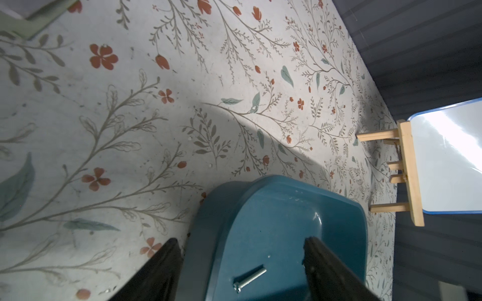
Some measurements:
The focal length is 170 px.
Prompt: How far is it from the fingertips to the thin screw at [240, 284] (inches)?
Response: The thin screw at [240, 284] is located 4.1 in from the end effector's fingertips.

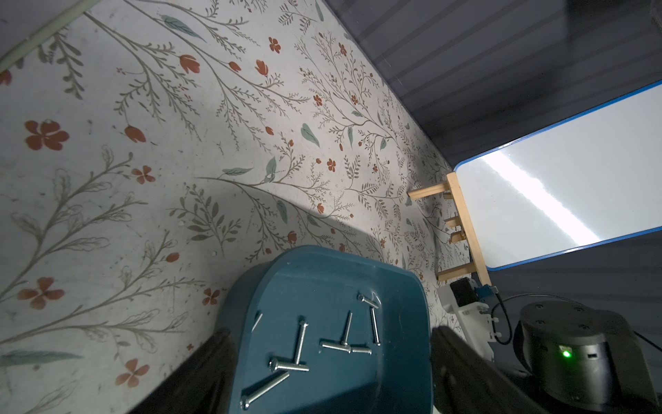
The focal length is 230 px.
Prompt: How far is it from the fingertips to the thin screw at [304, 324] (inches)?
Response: The thin screw at [304, 324] is located 5.3 in from the end effector's fingertips.

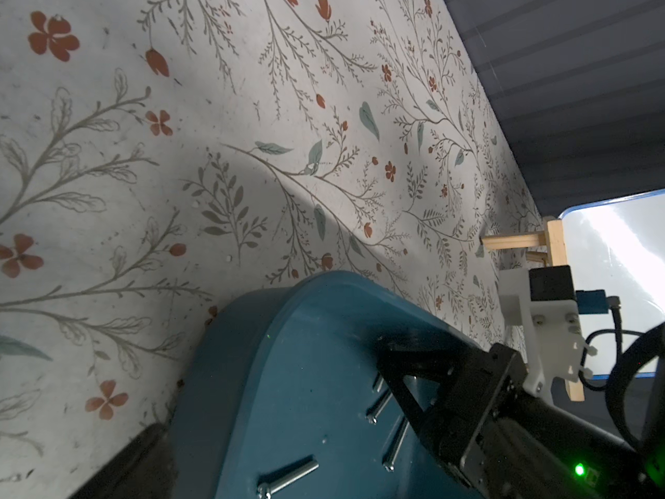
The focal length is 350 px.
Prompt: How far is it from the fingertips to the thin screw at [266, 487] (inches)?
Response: The thin screw at [266, 487] is located 4.7 in from the end effector's fingertips.

